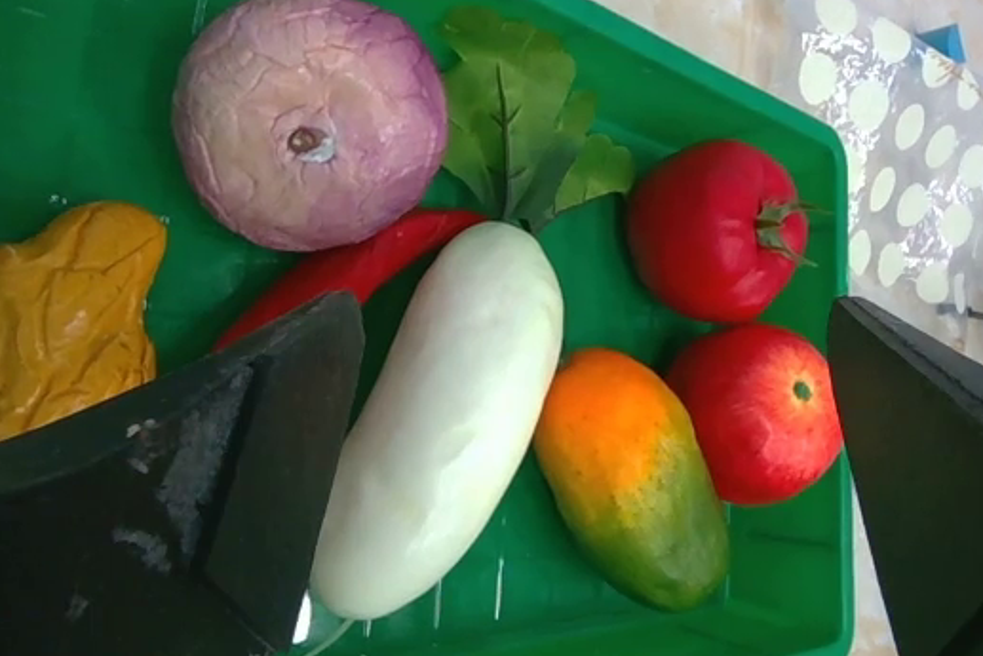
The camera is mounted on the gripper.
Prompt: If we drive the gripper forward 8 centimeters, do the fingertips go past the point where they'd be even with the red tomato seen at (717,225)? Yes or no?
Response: No.

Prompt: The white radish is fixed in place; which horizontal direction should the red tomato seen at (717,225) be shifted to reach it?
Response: left

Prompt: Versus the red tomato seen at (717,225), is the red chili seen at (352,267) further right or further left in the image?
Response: left

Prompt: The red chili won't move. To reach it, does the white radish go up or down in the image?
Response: up

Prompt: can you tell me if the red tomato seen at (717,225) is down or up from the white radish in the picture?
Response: up

